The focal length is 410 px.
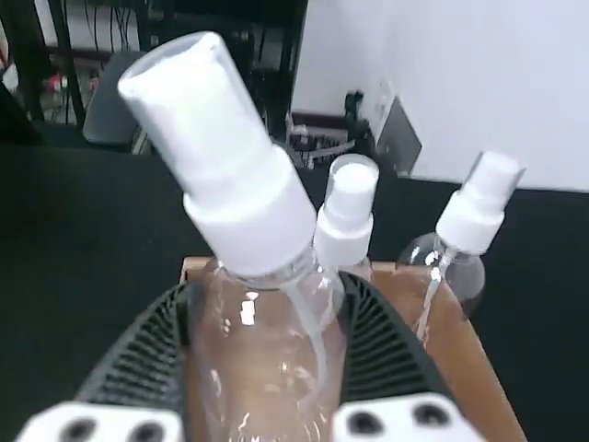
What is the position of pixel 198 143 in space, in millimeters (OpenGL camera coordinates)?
(-19, 14, -76)

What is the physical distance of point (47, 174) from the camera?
32.0 centimetres

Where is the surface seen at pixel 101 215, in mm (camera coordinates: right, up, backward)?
(-143, 5, -298)

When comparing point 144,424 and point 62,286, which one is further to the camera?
point 62,286

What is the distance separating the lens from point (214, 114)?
75mm

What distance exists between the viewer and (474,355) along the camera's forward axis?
0.683ft

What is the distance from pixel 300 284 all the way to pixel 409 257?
0.11 meters

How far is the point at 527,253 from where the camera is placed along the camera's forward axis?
1.059 ft

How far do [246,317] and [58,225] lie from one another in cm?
23.6

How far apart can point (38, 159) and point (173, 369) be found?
1.028 ft

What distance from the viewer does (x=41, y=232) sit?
0.28 m

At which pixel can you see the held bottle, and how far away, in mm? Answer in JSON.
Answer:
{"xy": [266, 369], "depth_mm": 112}

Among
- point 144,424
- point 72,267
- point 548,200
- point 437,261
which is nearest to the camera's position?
point 144,424

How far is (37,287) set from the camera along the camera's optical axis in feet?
0.83

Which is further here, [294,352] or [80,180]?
[80,180]

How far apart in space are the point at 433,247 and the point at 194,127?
0.470 feet

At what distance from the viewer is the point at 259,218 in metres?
0.09

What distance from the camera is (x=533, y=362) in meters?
0.26
